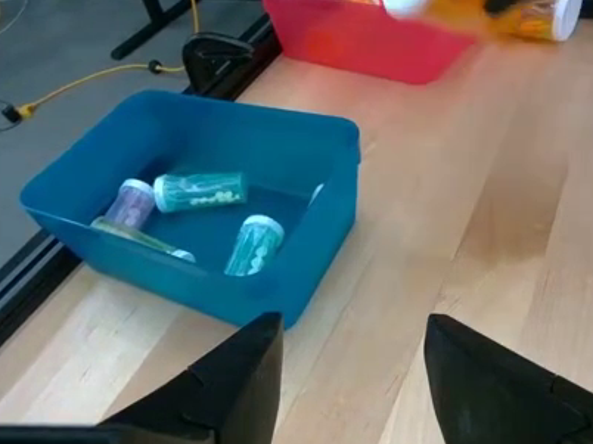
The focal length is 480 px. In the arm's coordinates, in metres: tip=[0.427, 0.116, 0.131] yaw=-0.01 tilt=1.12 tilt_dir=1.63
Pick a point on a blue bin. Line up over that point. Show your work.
Blue bin: at (205, 220)
Going straight down, the gripper lands: below the picture
Offset right in the picture: about -0.108 m
Offset up in the picture: about 0.197 m
Picture right, in the arm's axes = (cos(yaw), sin(yaw)) = (cos(-0.01), sin(-0.01)) = (1.000, -0.010)
Picture up, in the arm's axes = (-sin(yaw), cos(yaw)) = (0.010, 1.000)
Move = offset right * picture right + offset up * picture up = -0.108 * (1.000, -0.010) + 0.197 * (0.010, 1.000) = (-0.106, 0.198) m
Target = tip + move = (0.427, 0.116) + (-0.106, 0.198) = (0.321, 0.314) m
Length of the move = sqrt((-0.106)^2 + 0.198^2) = 0.225 m
Lined up already (within 0.02 m)? 0.225 >= 0.02, so no
